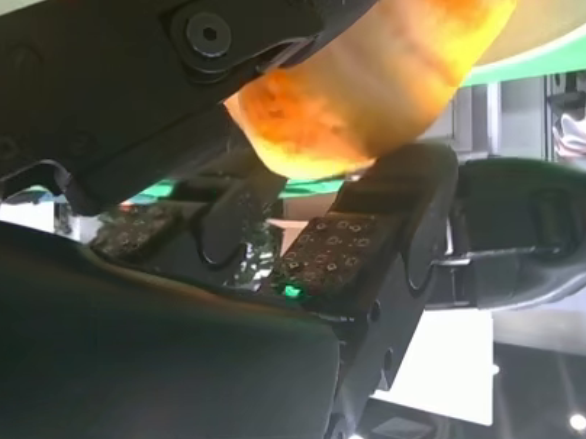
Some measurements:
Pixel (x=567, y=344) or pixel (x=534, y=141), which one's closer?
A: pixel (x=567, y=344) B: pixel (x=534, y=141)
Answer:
B
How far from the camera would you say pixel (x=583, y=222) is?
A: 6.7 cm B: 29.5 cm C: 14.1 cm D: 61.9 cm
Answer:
B
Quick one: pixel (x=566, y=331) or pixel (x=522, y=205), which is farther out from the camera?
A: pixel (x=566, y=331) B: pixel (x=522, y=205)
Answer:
A
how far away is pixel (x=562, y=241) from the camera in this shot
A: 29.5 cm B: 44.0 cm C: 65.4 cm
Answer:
A
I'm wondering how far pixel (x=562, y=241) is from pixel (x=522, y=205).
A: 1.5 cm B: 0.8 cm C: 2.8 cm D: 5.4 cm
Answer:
C
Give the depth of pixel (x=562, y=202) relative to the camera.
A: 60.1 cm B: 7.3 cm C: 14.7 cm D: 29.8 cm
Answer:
D
